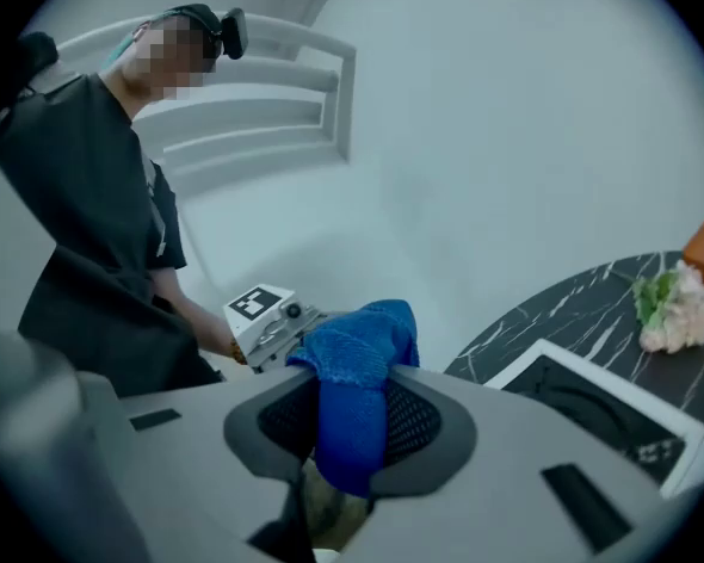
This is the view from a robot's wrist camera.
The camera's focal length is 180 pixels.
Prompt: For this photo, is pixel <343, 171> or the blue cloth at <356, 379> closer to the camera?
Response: blue cloth at <356, 379>

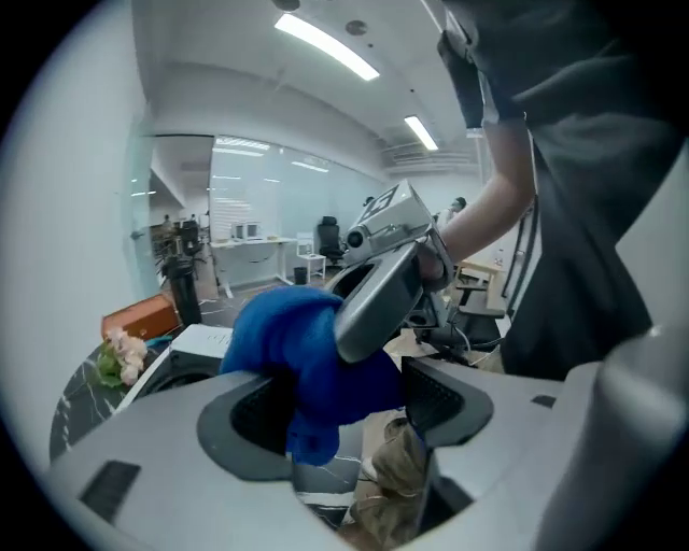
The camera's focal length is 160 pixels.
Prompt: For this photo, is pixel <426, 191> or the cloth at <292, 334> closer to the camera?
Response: cloth at <292, 334>

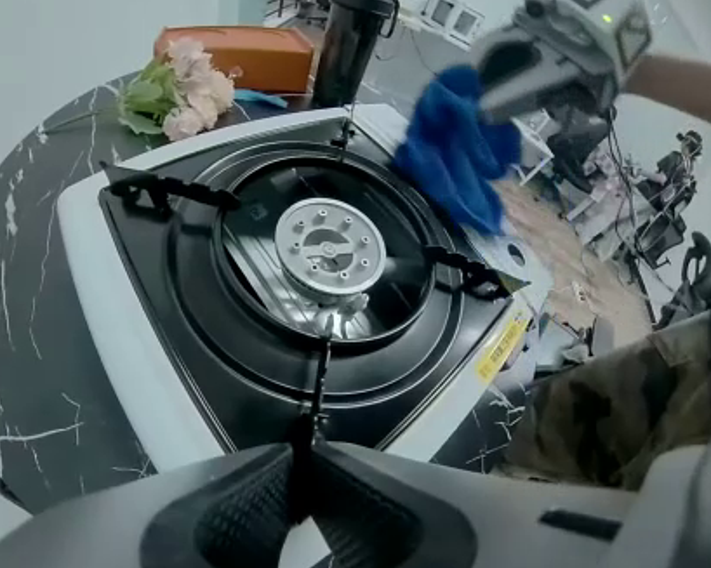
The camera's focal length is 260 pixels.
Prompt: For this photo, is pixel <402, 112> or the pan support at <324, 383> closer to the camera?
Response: pan support at <324, 383>

